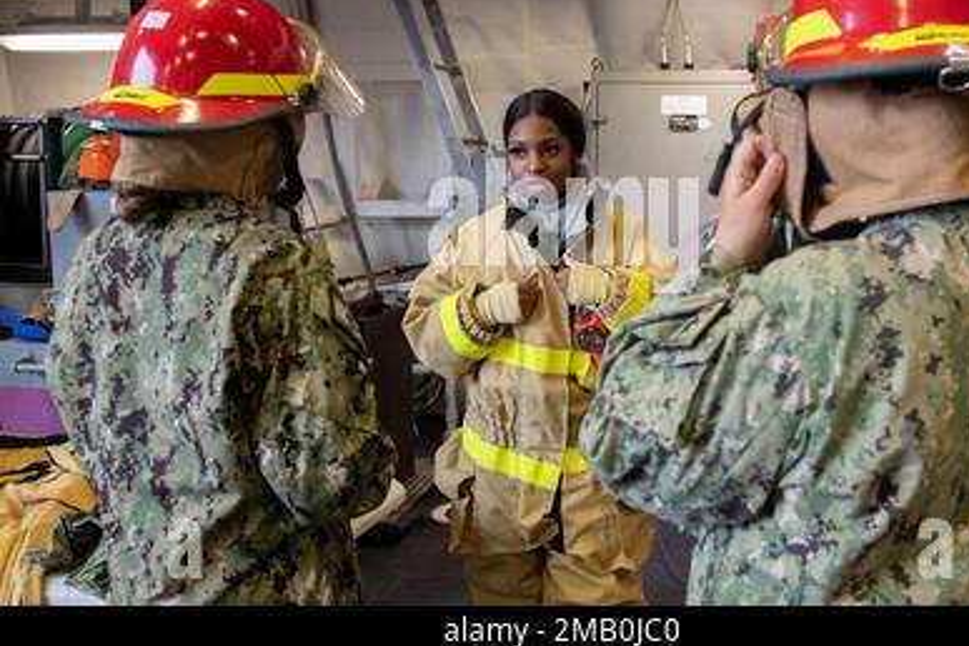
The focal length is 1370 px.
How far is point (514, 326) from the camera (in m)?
2.488
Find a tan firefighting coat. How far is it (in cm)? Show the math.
Position in the image: (529, 394)
Edge pixels: (502, 204), (537, 547)
Size in the image = sqrt((537 - 502)**2 + (547 - 204)**2) = 345 px
Real size ~ 62.7 cm
Depth = focal length * real size / size in the image = 1370 * 62.7 / 345 = 249.0 cm
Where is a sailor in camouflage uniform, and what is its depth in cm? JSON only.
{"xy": [865, 319], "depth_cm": 149.2}
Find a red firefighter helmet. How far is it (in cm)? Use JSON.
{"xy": [912, 3], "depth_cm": 156.7}
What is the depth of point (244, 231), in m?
1.858
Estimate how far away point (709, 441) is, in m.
1.540
